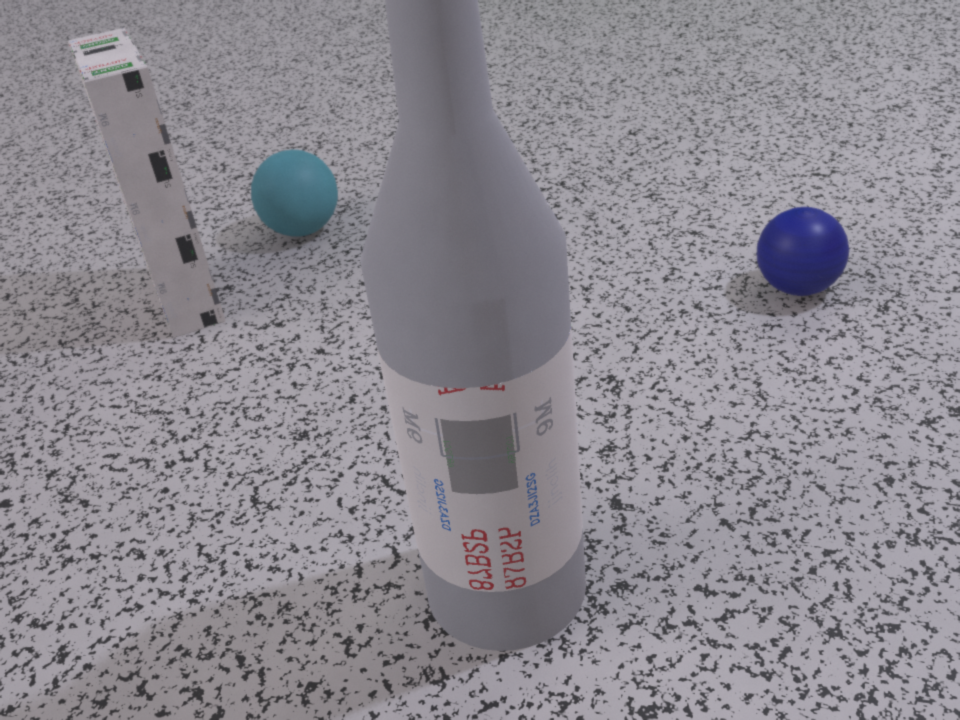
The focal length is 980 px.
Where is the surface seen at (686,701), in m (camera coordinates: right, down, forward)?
(0.086, 0.143, 0.411)

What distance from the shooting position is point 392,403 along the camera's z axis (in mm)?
383

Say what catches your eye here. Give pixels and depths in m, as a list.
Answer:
- box (148, 177): 0.614 m

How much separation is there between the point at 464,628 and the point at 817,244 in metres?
0.330

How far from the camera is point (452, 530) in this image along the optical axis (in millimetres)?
401

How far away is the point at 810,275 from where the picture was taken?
0.609 metres

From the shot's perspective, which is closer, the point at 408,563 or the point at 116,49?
the point at 408,563

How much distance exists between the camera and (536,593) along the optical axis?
16.65 inches

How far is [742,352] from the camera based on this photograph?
599 millimetres

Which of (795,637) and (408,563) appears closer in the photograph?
(795,637)

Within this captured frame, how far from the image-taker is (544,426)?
1.230ft

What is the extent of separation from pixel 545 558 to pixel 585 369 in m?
0.207

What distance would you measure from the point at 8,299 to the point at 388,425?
356mm

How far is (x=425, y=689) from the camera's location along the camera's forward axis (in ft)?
1.407

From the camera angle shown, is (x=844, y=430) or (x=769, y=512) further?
(x=844, y=430)

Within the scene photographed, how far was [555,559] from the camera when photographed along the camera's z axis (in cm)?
41.9

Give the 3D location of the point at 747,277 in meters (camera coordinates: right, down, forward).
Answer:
(0.181, -0.056, 0.665)

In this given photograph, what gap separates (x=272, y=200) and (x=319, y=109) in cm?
29.0
